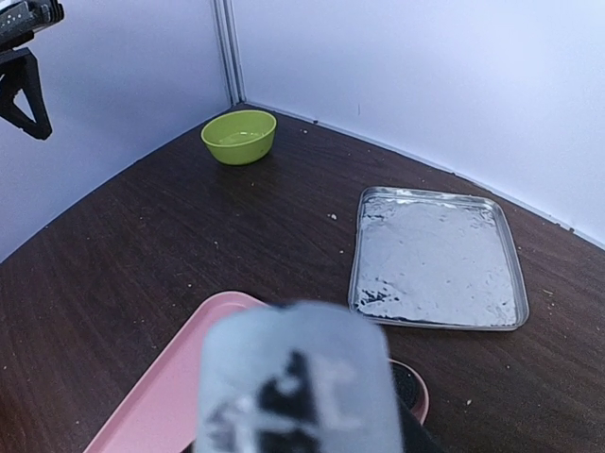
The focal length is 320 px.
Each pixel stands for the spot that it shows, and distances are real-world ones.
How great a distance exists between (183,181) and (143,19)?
0.317m

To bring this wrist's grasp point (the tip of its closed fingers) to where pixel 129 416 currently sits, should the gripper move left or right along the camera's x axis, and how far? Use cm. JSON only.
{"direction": "left", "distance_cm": 15.7}

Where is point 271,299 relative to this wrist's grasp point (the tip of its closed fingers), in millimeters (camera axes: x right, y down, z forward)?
(-36, 19, 213)

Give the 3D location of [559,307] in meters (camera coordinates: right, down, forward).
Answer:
(0.276, 0.091, 0.268)

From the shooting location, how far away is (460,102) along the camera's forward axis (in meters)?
0.391

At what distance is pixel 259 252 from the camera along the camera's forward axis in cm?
35.0

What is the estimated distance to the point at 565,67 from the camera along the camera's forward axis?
264mm

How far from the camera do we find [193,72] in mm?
570

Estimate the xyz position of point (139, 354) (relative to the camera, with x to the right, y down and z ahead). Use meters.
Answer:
(-0.162, 0.125, 0.262)

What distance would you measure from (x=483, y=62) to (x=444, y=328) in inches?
12.98

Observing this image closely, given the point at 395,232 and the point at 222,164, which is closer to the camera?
the point at 395,232

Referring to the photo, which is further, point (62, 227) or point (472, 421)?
point (62, 227)

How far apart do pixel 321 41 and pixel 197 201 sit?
32.9 centimetres

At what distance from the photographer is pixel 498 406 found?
0.210m

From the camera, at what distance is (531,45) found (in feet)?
0.917

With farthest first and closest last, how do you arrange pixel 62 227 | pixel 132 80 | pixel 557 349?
pixel 132 80, pixel 62 227, pixel 557 349

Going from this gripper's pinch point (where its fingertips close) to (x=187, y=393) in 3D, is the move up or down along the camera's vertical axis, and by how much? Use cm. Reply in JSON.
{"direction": "down", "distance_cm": 9.0}

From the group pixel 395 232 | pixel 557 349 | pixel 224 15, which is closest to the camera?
pixel 557 349

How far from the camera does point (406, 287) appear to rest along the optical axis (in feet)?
0.997

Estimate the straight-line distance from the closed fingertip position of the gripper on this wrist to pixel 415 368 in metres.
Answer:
0.192

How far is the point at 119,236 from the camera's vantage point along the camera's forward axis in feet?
1.234

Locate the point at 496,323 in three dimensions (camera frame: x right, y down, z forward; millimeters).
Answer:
(184, 96, 264)

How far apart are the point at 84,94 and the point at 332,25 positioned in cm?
42.5

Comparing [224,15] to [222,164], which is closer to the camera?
[222,164]

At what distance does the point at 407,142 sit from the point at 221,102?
0.413 m

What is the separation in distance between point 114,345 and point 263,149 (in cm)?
32.1

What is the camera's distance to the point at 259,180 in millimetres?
443
